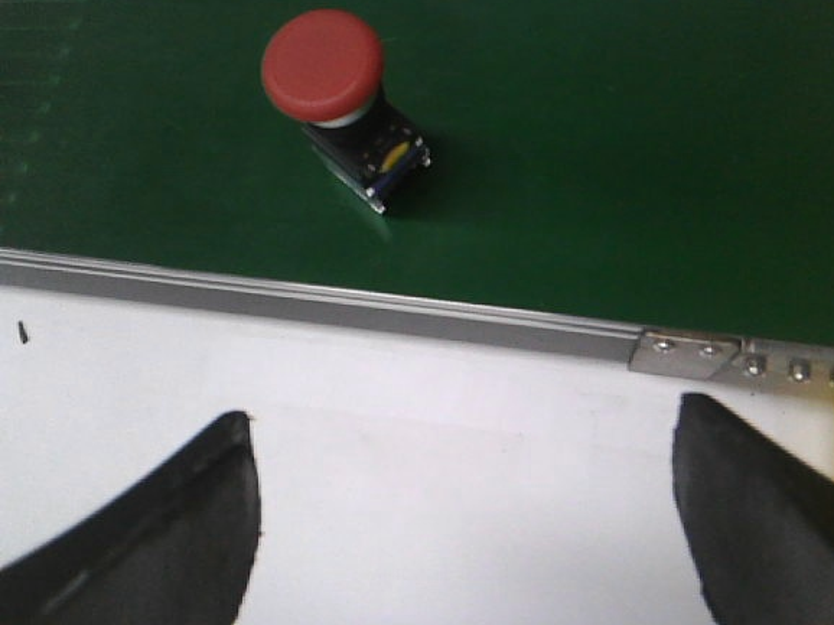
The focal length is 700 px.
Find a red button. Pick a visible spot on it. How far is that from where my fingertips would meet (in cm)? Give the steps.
Where the fingertips would meet: at (470, 456), depth ≈ 11.7 cm
Red button: at (322, 62), depth ≈ 21.3 cm
Ahead = object depth - fingertip depth = 21.3 - 11.7 = 9.6 cm
Right of the fingertips ≈ -4.4 cm
Down from the fingertips ≈ -9.2 cm
Straight-line distance = √(ahead² + right² + down²) = √(9.6² + (-4.4)² + (-9.2)²) = 14.0 cm
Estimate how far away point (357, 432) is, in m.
0.325
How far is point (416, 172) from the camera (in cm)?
28.3
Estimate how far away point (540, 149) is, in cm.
28.0
